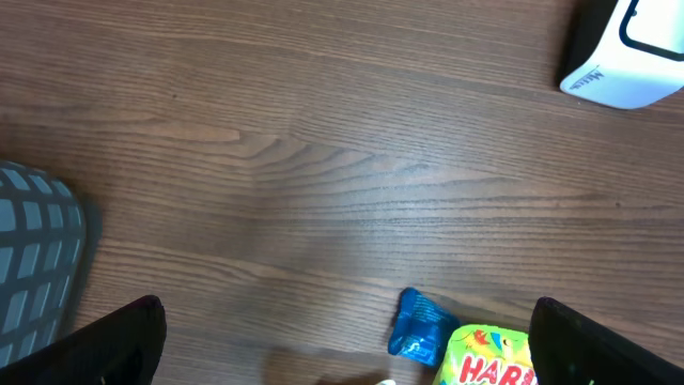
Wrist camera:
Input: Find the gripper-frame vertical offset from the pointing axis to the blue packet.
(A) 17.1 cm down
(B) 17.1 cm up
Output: A
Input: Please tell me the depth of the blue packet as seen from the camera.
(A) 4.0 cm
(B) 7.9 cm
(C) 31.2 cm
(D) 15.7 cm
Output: C
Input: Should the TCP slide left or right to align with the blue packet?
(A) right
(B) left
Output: A
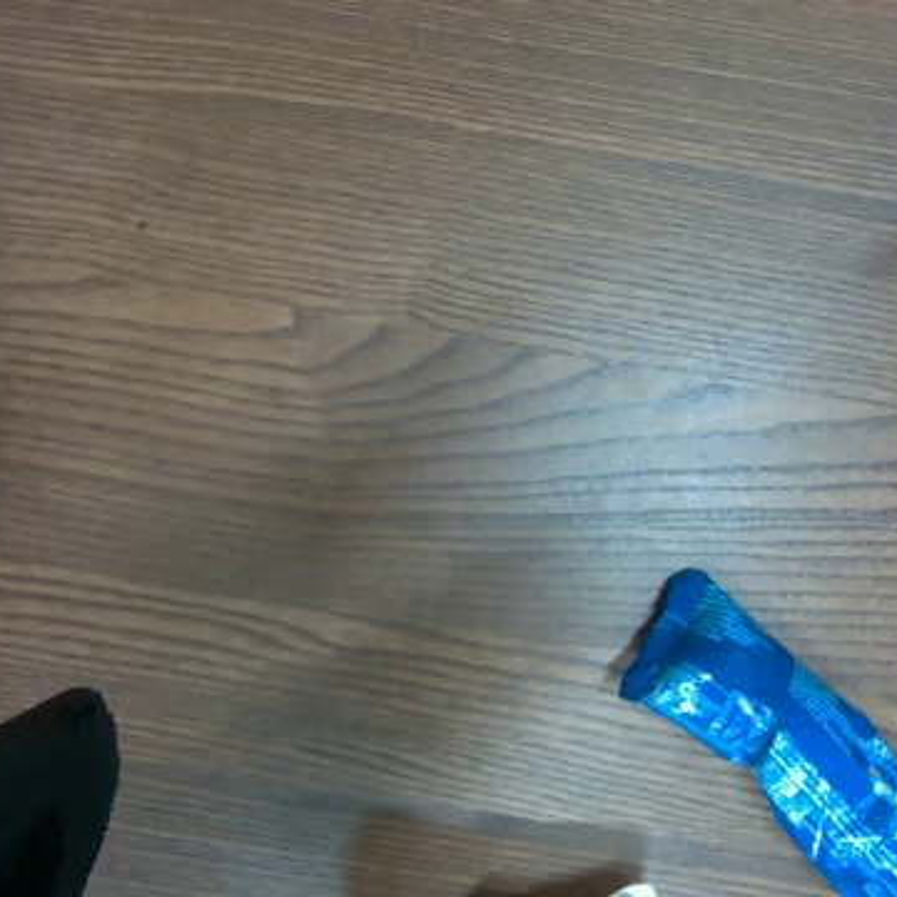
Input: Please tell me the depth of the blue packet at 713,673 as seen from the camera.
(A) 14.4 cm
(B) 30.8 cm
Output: B
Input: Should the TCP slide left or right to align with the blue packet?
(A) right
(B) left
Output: A
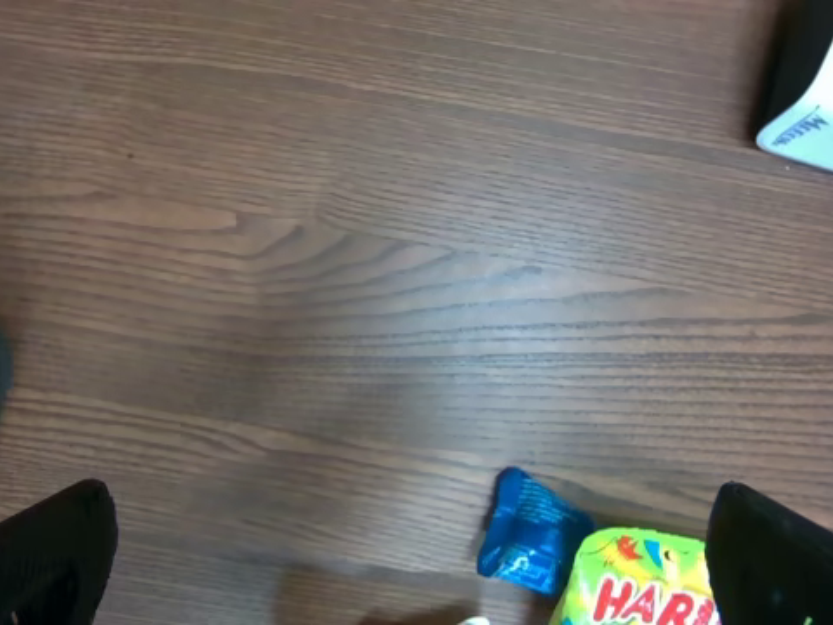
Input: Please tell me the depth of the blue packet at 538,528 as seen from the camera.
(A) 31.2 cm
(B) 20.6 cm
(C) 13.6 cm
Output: A
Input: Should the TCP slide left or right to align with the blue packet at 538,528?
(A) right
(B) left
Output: A
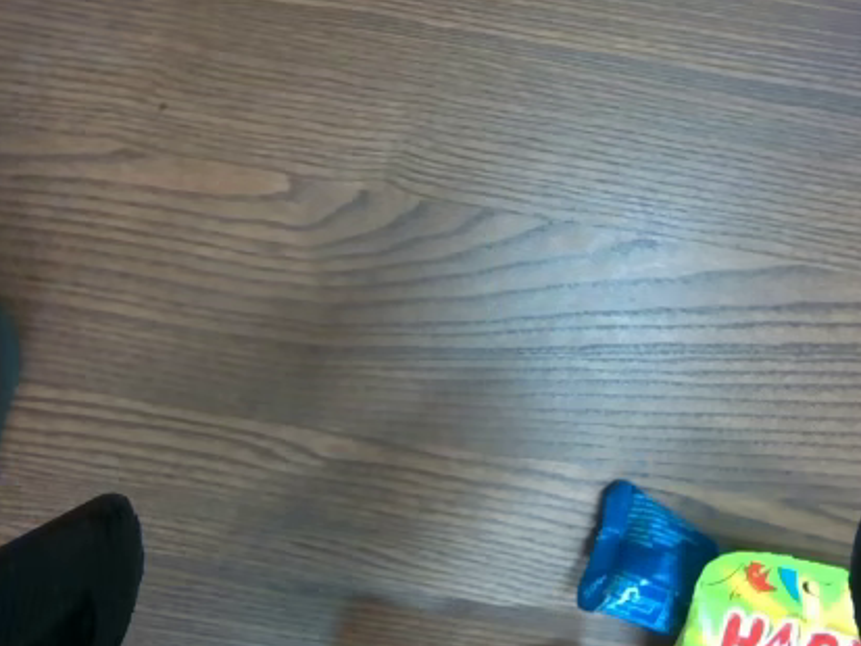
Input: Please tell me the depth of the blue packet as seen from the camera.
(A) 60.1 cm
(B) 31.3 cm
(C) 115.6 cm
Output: B
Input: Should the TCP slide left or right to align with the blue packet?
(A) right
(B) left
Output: A
